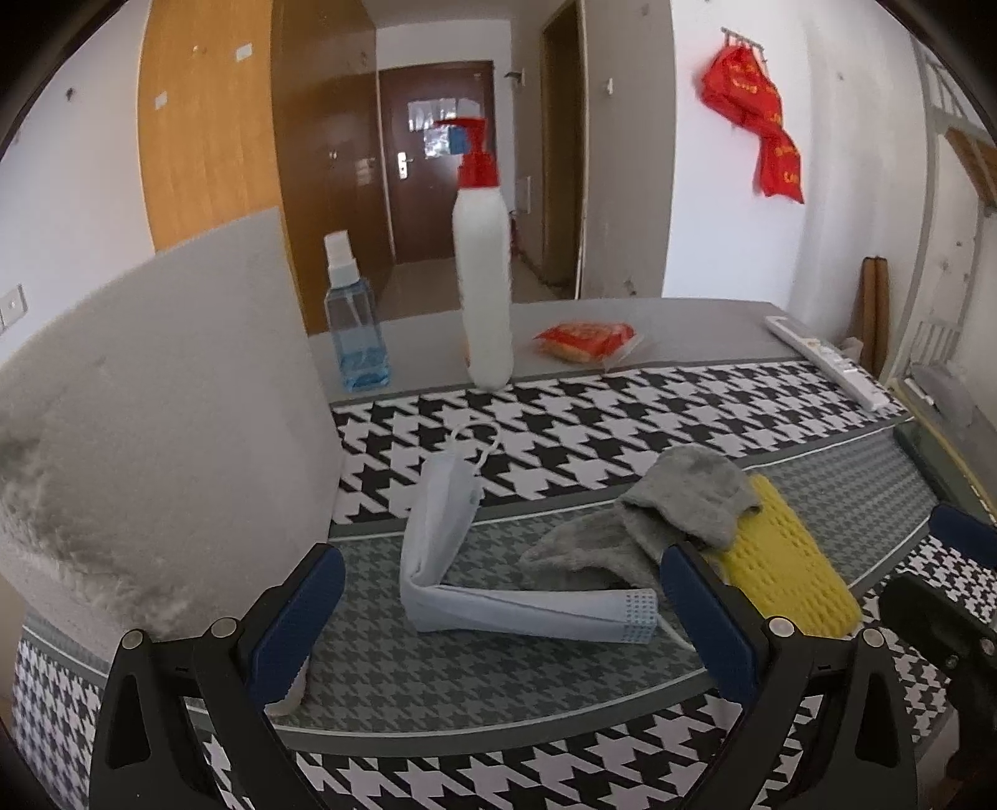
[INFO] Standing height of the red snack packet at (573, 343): 2.7 cm.
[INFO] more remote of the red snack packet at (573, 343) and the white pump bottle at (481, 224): The red snack packet.
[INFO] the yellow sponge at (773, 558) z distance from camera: 14.0 cm.
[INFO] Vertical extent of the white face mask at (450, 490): 4.6 cm.
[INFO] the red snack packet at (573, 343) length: 7.6 cm.
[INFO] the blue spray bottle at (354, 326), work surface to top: 11.7 cm.
